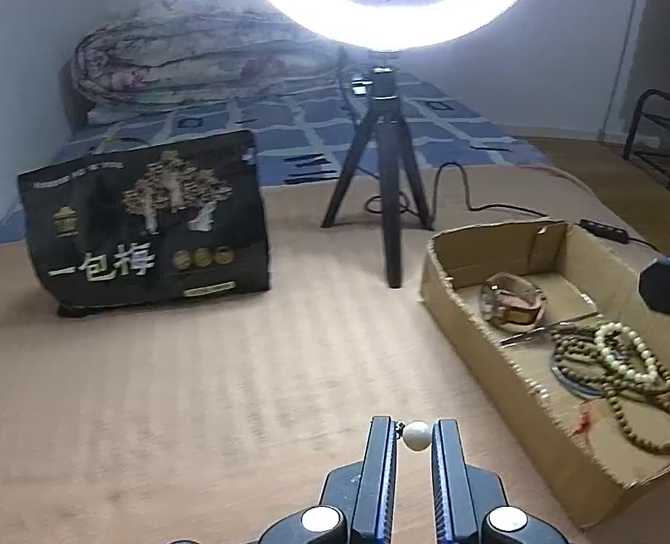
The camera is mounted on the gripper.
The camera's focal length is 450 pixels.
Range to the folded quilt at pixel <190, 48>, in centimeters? 96.1 centimeters
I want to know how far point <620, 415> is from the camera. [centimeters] 26.2 centimeters
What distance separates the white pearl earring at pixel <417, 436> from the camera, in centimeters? 11.1 centimeters
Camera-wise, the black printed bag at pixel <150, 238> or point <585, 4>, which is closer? The black printed bag at pixel <150, 238>
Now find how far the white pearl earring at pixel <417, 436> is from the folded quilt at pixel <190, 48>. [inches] 43.4 inches
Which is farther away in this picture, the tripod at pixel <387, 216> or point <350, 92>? Point <350, 92>
